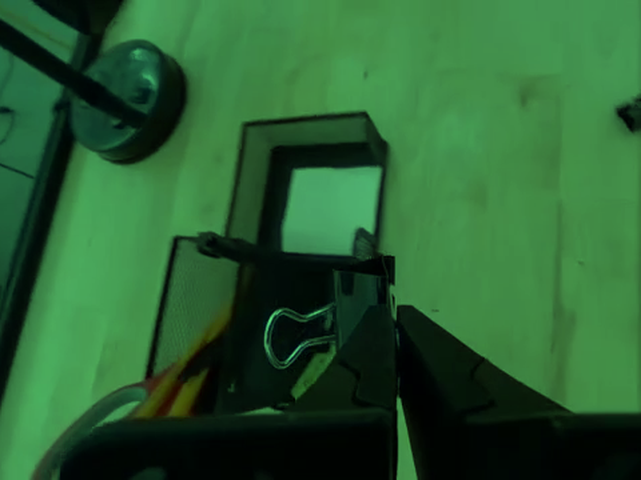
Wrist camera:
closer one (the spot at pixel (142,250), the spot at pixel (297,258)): spot at pixel (297,258)
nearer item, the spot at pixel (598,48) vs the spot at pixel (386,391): spot at pixel (386,391)
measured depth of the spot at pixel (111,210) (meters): 0.454
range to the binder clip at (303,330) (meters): 0.324
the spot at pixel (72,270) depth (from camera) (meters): 0.454
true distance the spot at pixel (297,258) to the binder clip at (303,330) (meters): 0.054
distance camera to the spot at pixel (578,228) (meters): 0.272
